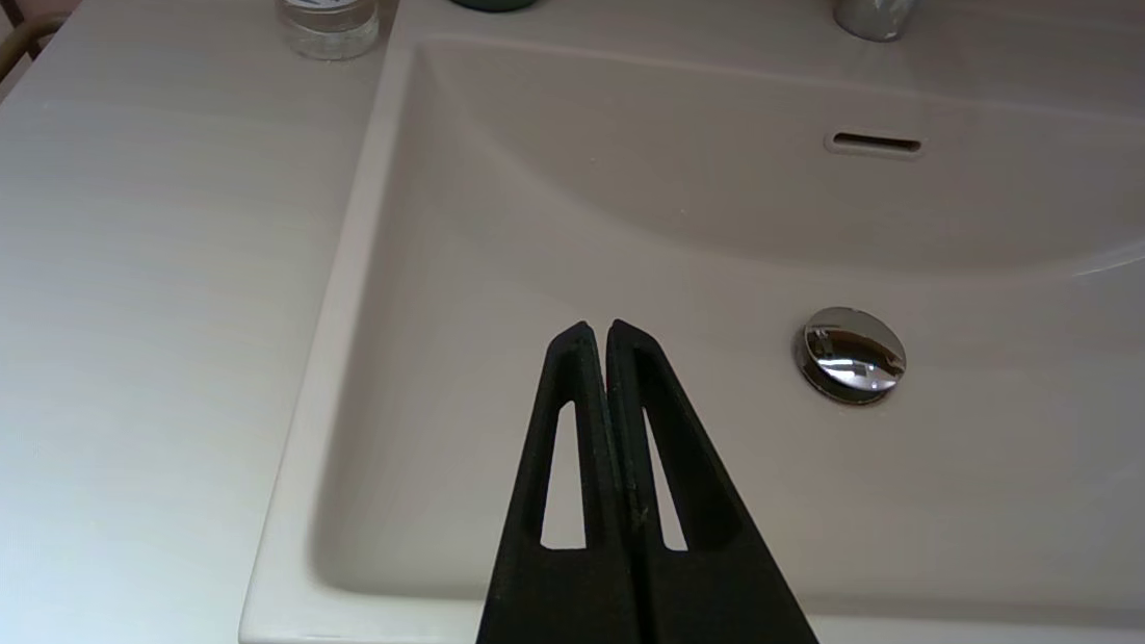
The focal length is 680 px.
To centre the faucet seen at [884, 26] in the frame, would a right or left pan of the camera help?
Answer: Right
Which way should the gripper drift, left or right, to steer clear of the faucet seen at [884, 26]?
Answer: Left
